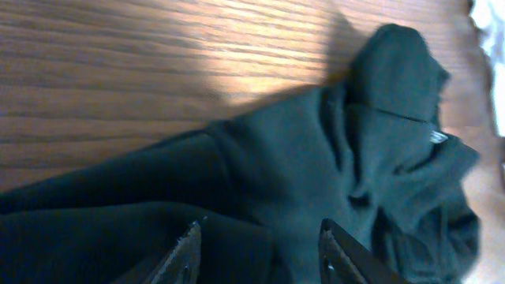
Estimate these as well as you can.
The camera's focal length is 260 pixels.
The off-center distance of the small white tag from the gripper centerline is 0.129 meters to the right.
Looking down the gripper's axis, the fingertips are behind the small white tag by 0.090 meters.
